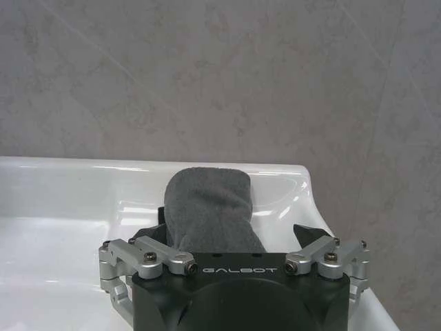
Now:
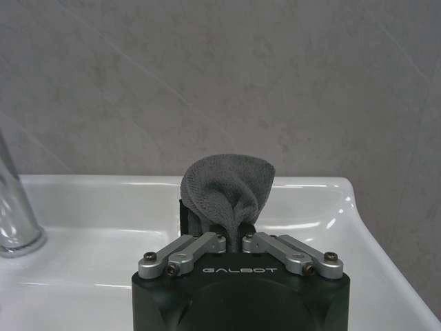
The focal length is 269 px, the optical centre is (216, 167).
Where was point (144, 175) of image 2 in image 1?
[85, 158]
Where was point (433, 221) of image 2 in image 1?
[390, 214]
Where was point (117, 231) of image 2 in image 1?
[52, 220]
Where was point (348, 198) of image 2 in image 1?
[304, 186]
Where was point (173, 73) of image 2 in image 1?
[116, 42]
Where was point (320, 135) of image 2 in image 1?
[277, 119]
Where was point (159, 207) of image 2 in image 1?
[101, 194]
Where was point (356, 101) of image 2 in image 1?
[314, 83]
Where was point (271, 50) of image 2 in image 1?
[224, 23]
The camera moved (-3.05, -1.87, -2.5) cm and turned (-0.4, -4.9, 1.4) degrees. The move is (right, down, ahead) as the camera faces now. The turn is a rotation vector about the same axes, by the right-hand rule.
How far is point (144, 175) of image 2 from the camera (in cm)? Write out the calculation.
In image 1: (85, 158)
Lens distortion: small
Corrected for the turn = (85, 158) rotated by (0.4, 4.9, -1.4) degrees = (112, 159)
Parallax in x = 112 - 144 = -32 px
Pixels from centre = 112 - 216 = -104 px
Depth = (focal length * move right - pixels from centre * move ahead) / parallax = (269 * (-3.05) - (-104) * (-2.5)) / (-32) = (-820.45 - 260) / (-32) = -1080.45 / (-32) = 33.8 cm
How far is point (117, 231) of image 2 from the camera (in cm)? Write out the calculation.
In image 1: (52, 220)
Lens distortion: small
Corrected for the turn = (52, 220) rotated by (0.4, 4.9, -1.4) degrees = (83, 219)
Parallax in x = 83 - 117 = -34 px
Pixels from centre = 83 - 216 = -133 px
Depth = (focal length * move right - pixels from centre * move ahead) / parallax = (269 * (-3.05) - (-133) * (-2.5)) / (-34) = (-820.45 - 332.5) / (-34) = -1152.95 / (-34) = 33.9 cm
